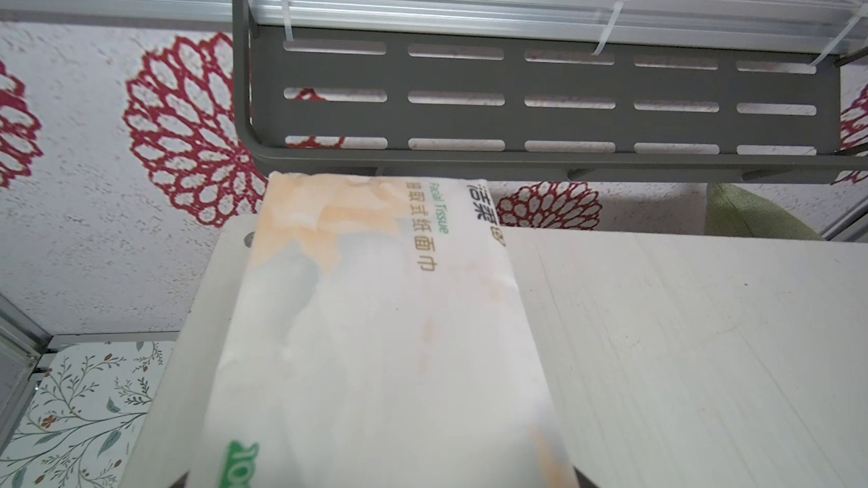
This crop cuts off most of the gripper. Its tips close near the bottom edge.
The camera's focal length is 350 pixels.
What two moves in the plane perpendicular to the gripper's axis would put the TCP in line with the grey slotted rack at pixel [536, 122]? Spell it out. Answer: Ten centimetres right, seven centimetres up.
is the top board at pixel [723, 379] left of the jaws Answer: No.
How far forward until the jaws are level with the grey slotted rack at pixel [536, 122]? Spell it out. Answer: Twenty-one centimetres.
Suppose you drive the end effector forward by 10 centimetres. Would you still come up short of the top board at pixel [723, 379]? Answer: No.
